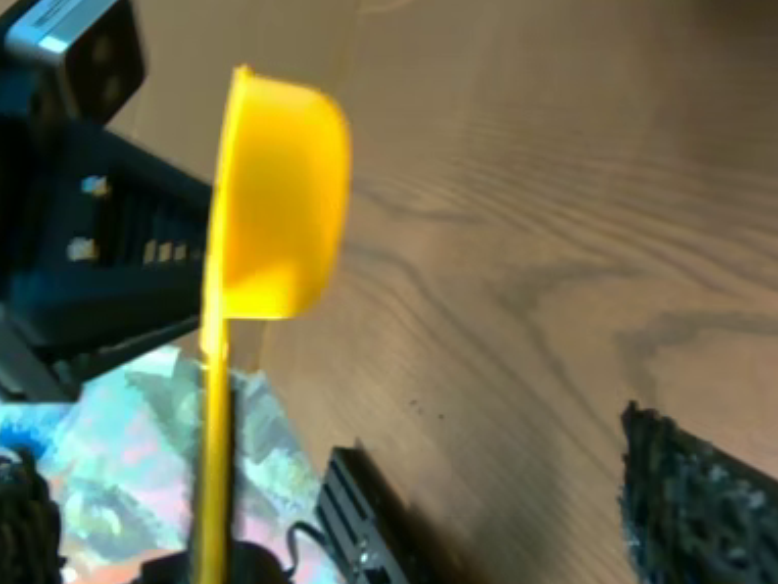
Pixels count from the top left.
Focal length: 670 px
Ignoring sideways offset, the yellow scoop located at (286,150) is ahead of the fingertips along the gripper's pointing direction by 3 in.
